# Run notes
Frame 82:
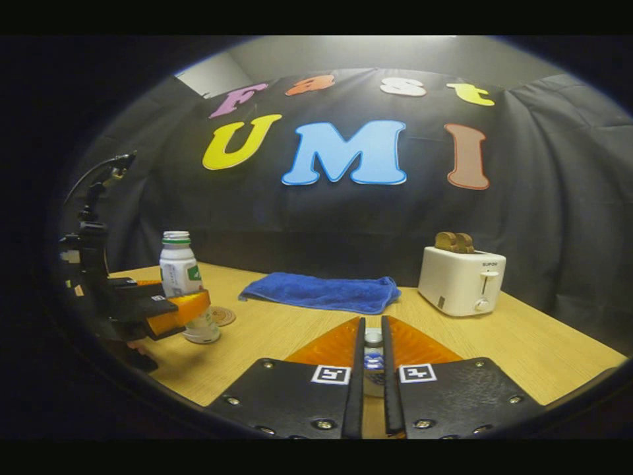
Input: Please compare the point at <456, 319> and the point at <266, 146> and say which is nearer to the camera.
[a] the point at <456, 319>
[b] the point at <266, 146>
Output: [a]
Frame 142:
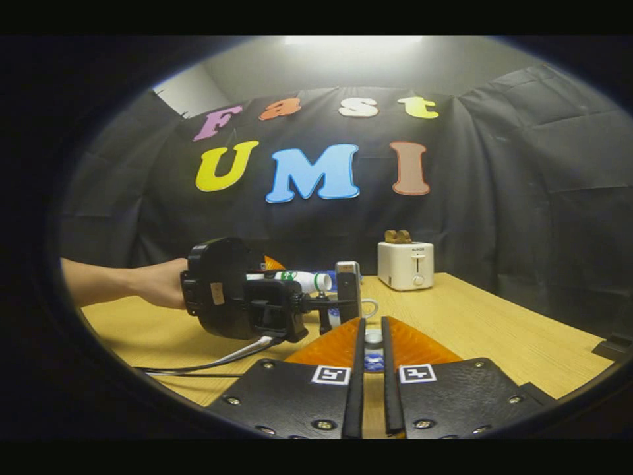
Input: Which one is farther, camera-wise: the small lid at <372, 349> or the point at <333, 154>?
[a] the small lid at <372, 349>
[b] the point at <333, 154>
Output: [b]
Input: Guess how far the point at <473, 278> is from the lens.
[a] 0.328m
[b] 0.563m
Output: [b]
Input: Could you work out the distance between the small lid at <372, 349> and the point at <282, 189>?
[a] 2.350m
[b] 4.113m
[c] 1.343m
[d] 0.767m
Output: [d]
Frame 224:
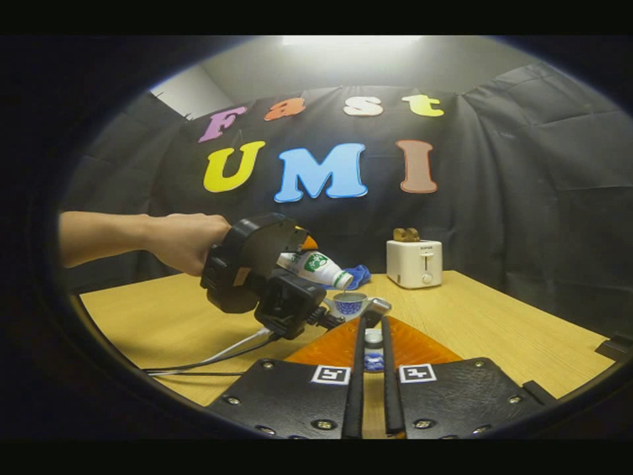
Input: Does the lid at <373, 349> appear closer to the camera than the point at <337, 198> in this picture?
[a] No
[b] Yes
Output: [b]
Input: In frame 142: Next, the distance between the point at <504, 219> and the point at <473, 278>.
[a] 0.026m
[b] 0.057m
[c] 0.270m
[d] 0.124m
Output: [c]
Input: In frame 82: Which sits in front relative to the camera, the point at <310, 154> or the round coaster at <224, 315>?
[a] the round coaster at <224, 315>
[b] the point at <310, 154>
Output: [a]
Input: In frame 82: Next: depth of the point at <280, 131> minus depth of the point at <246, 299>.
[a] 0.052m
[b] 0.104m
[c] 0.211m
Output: [c]
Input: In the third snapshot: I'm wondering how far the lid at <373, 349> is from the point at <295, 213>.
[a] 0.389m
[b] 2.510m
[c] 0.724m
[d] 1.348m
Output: [c]
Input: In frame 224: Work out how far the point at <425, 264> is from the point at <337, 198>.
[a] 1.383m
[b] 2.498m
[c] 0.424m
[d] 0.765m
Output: [c]
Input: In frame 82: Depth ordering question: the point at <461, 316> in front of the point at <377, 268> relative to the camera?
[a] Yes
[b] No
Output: [a]
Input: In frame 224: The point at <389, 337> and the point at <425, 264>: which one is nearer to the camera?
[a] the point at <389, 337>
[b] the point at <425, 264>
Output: [a]
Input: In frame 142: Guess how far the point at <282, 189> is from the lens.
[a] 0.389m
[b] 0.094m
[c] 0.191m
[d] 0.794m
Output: [d]
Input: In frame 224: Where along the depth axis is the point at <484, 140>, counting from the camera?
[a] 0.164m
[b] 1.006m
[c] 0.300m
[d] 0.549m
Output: [d]
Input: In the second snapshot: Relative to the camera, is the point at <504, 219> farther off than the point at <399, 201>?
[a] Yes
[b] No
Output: [b]
